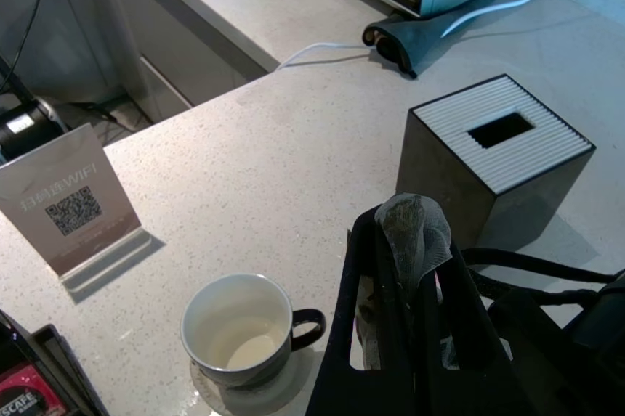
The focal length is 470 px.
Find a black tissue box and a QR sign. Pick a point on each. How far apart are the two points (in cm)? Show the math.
Black tissue box: at (496, 152), depth ≈ 43.6 cm
QR sign: at (68, 205), depth ≈ 45.3 cm
Gap in the image plane ≈ 40.9 cm
Depth gap = 45.3 − 43.6 = 1.7 cm
Total distance = √(gap in the image plane² + depth gap²) = √(40.9² + 1.7²) = 40.9 cm
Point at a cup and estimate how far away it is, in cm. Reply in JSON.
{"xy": [240, 330], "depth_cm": 43.9}
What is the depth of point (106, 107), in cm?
167.8
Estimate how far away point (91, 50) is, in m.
1.553
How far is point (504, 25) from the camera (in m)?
0.858
